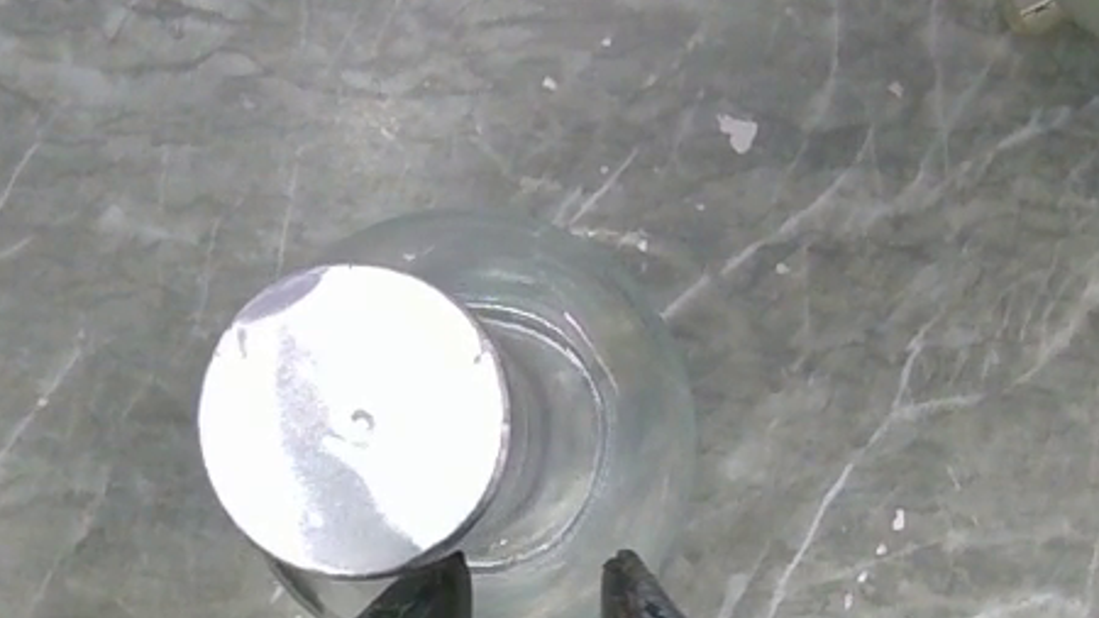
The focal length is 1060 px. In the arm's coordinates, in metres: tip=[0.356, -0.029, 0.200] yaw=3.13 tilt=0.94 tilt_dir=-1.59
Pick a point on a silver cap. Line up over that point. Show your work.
Silver cap: pixel (404, 431)
Where the gripper would land: (552, 521)
Error right in the picture: about -0.012 m
Error up in the picture: about 0.016 m
Picture right, in the arm's axes = (cos(yaw), sin(yaw)) = (cos(3.13), sin(3.13)) = (-1.000, 0.012)
Picture up, in the arm's axes = (-sin(yaw), cos(yaw)) = (-0.012, -1.000)
Move = error right * picture right + error up * picture up = -0.012 * (-1.000, 0.012) + 0.016 * (-0.012, -1.000) = (0.012, -0.016) m
Goal = tip + move = (0.356, -0.029) + (0.012, -0.016) = (0.368, -0.045) m
Length of the move = sqrt(0.012^2 + (-0.016)^2) = 0.02000 m
Lined up before moving (within 0.02 m)? 0.02000 >= 0.02, so no
